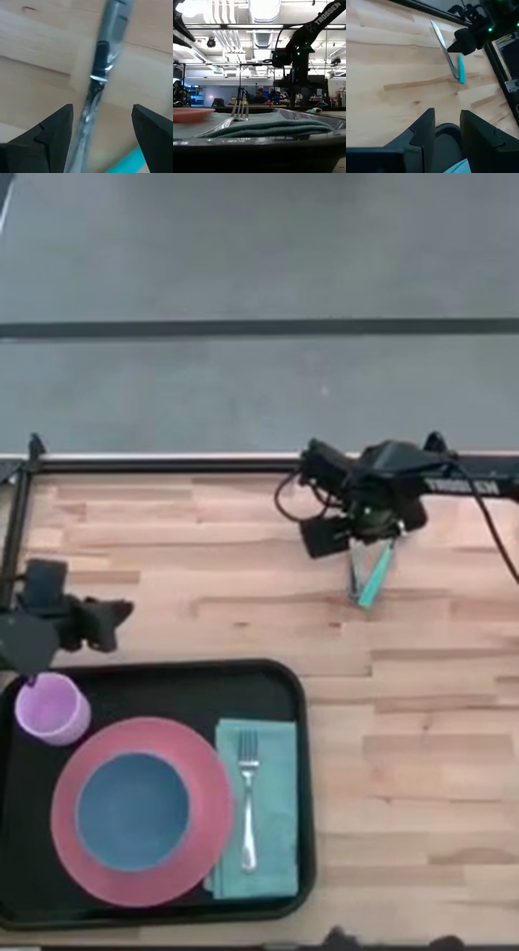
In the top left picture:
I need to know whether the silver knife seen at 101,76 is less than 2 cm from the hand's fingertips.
nope
